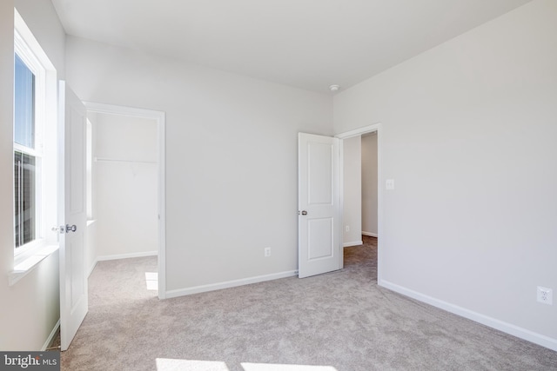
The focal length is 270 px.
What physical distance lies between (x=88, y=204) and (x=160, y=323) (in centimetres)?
272

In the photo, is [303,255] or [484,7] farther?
[303,255]

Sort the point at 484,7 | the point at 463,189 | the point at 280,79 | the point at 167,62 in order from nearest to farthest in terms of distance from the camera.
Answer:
the point at 484,7 → the point at 463,189 → the point at 167,62 → the point at 280,79

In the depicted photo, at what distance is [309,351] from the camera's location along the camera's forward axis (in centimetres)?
203

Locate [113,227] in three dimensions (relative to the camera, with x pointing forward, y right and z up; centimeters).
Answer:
(477, -293, -74)

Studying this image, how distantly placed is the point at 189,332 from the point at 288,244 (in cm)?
184

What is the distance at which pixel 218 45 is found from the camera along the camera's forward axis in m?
2.82

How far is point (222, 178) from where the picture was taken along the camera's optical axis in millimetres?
3357

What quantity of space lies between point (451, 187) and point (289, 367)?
2240 millimetres

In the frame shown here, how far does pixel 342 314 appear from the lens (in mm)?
2604

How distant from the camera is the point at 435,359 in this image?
6.29 feet

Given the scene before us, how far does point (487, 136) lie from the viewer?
7.95 ft

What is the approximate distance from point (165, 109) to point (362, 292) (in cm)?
312

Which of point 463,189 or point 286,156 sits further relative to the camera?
point 286,156

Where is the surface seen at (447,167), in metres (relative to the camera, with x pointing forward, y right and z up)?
(2.72, 1.72, 0.19)

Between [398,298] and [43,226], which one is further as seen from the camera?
[398,298]

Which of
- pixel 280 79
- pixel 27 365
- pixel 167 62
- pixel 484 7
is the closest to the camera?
pixel 27 365

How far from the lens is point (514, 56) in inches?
88.7

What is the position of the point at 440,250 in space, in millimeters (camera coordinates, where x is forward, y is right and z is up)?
(2781, 1684, -677)

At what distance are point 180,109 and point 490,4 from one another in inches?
121

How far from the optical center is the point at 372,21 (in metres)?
2.40

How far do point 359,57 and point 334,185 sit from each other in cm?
179

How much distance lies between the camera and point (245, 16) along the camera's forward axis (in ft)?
7.68
